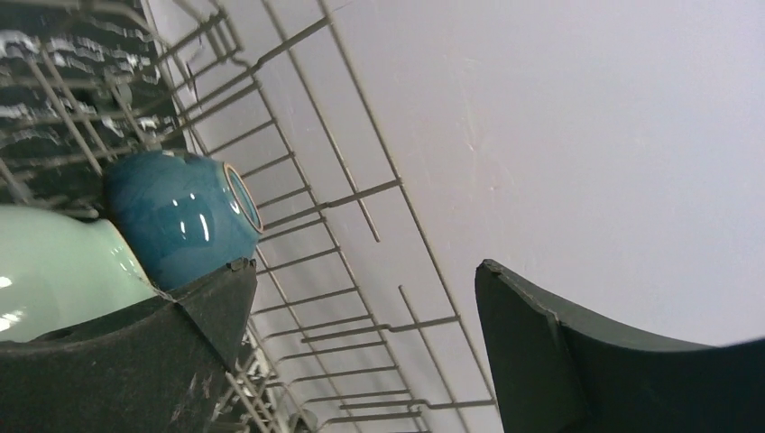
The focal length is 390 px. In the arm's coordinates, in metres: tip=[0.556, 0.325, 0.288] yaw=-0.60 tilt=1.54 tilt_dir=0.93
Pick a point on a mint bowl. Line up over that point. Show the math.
Mint bowl: pixel (55, 271)
Spot straight below the gripper: (24, 371)
Offset right in the image ≈ -0.051 m (measured parallel to the ground, though from here the point appears right of the landing spot)
Offset up in the image ≈ 0.011 m
Image right, in the arm's axes = (cos(yaw), sin(yaw)) = (cos(-0.60), sin(-0.60)) = (0.825, -0.565)
Image up, in the arm's axes = (-sin(yaw), cos(yaw)) = (0.565, 0.825)
Move = offset right · image right + offset up · image up = -0.051 · (0.825, -0.565) + 0.011 · (0.565, 0.825) = (-0.036, 0.038) m
Target = tip + move = (0.556, 0.325) + (-0.036, 0.038) = (0.520, 0.363) m
Distance to move = √((-0.036)² + 0.038²) = 0.052 m
Lined up already (within 0.02 m)? 0.052 ≥ 0.02, so no
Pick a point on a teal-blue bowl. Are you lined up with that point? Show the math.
Teal-blue bowl: pixel (180, 217)
Spot straight below the gripper: (24, 371)
Offset right in the image ≈ 0.003 m
Offset up in the image ≈ 0.084 m
Image right, in the arm's axes = (cos(yaw), sin(yaw)) = (cos(-0.60), sin(-0.60)) = (0.825, -0.565)
Image up, in the arm's axes = (-sin(yaw), cos(yaw)) = (0.565, 0.825)
Move = offset right · image right + offset up · image up = 0.003 · (0.825, -0.565) + 0.084 · (0.565, 0.825) = (0.050, 0.068) m
Target = tip + move = (0.556, 0.325) + (0.050, 0.068) = (0.606, 0.393) m
Distance to move = √(0.050² + 0.068²) = 0.084 m
Lined up (within 0.02 m)? 0.084 ≥ 0.02, so no
